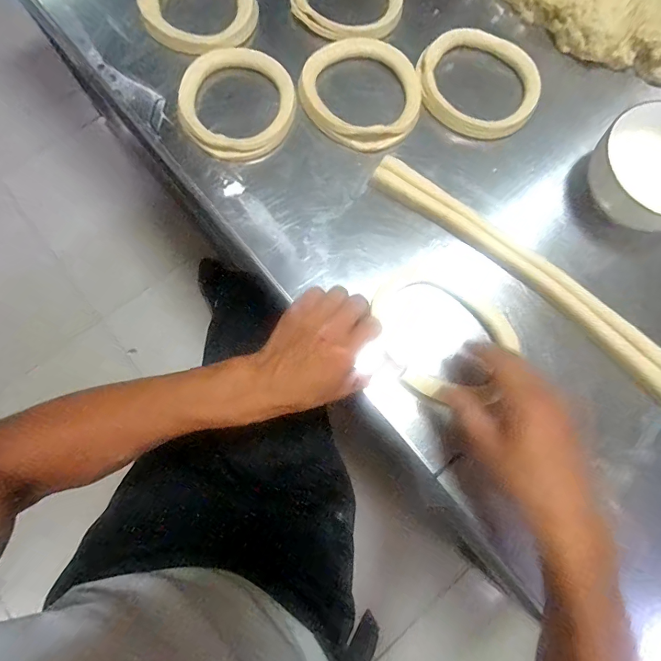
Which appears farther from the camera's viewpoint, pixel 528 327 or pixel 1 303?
pixel 1 303

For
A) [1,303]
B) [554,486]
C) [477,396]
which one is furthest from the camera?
[1,303]

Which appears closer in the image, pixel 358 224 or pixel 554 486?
pixel 554 486

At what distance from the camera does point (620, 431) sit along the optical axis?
1.362ft

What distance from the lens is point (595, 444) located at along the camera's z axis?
41.0 centimetres

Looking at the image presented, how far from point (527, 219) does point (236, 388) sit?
39.7 centimetres

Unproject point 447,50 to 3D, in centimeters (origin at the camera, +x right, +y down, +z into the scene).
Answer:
(14.3, -34.0, 49.9)

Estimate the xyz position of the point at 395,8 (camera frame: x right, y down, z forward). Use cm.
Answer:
(8.2, -40.7, 51.8)

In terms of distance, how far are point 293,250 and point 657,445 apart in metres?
0.43

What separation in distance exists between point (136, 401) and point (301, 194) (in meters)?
0.28

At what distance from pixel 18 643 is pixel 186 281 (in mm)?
1157

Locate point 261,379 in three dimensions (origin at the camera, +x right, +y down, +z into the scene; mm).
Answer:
(-61, 43, 360)

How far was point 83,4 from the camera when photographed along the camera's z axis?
42.61 inches

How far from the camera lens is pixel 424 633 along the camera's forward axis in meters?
1.06

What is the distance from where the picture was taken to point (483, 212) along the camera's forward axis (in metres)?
0.47

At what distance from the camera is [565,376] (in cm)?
43.2

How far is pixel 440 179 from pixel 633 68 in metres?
0.31

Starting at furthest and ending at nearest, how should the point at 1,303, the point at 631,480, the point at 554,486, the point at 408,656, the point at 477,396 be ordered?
the point at 1,303 > the point at 408,656 > the point at 631,480 > the point at 477,396 > the point at 554,486

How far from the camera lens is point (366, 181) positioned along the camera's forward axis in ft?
1.52

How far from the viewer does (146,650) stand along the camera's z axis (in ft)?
0.95

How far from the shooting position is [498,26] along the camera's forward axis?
0.55 m

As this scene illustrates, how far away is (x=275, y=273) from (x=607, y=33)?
1.652 ft

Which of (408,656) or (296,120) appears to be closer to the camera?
(296,120)
